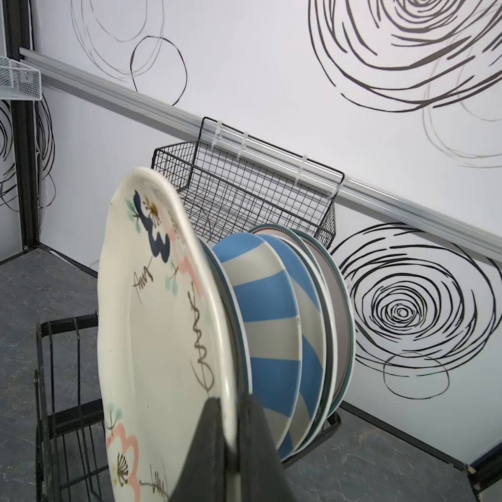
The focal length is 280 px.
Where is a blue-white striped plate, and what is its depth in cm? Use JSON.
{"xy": [254, 267], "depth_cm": 24.4}
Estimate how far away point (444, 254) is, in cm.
49.0
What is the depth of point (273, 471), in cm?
6.3
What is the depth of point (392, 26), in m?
0.40
